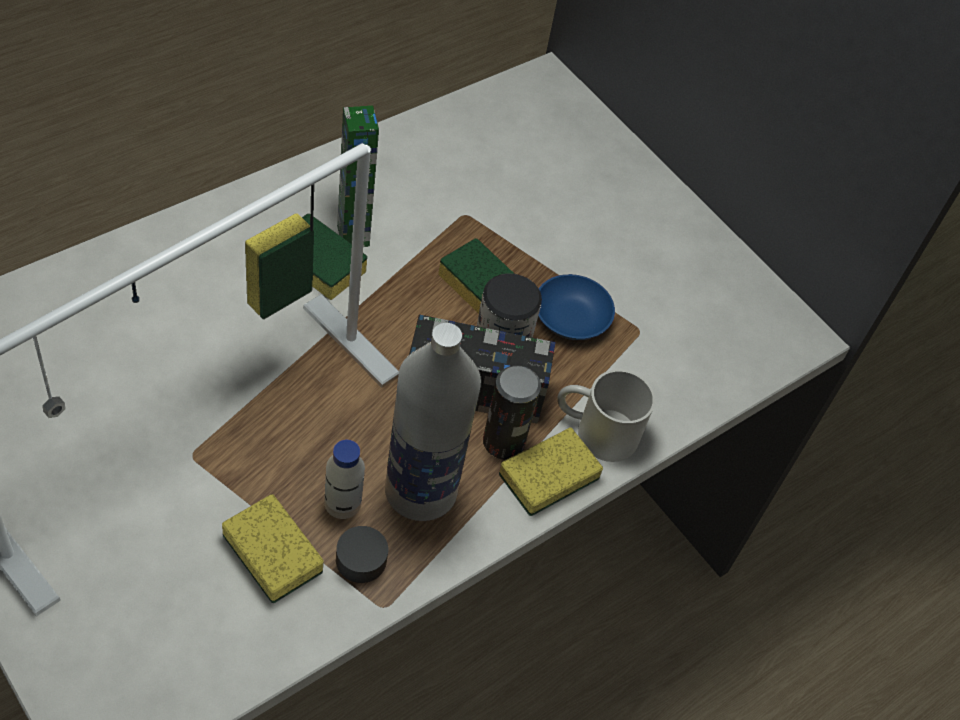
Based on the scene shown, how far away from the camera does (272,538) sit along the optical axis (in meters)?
1.473

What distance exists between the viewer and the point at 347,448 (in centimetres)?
145.3

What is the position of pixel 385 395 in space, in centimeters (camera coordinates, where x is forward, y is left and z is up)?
(164.1, 11.9, -4.5)

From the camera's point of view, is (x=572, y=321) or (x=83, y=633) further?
(x=572, y=321)

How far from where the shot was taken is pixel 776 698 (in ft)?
7.236

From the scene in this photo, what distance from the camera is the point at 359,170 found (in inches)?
55.83

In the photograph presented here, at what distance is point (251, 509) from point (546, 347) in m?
0.407

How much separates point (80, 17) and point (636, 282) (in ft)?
5.782

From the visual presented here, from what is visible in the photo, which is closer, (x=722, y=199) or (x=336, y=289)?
(x=336, y=289)

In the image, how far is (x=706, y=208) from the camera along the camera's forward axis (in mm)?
1902

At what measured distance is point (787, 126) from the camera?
169.7 cm

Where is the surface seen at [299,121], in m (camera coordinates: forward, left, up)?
(2.865, 0.397, 0.525)

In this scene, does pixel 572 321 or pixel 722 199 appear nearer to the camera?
pixel 572 321

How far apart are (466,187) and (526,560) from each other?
29.47 inches

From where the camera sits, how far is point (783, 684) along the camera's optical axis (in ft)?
7.290

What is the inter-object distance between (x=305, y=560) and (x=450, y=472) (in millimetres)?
190

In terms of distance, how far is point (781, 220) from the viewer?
1.785m
